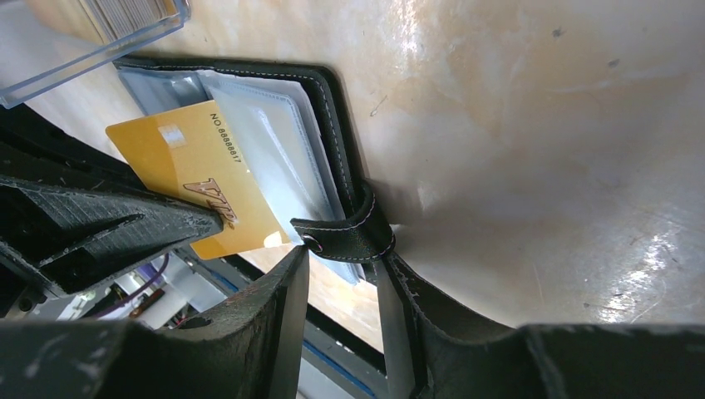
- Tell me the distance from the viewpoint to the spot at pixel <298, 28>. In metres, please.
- About 0.101 metres.
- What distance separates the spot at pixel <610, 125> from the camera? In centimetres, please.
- About 6.7 centimetres.
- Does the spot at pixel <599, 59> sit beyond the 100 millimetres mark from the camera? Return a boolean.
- False
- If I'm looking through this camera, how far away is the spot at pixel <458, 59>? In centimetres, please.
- About 7.8 centimetres.
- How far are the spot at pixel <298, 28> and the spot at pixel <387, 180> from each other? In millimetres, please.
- About 53 millimetres.
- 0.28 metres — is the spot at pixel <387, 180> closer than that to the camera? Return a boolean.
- True
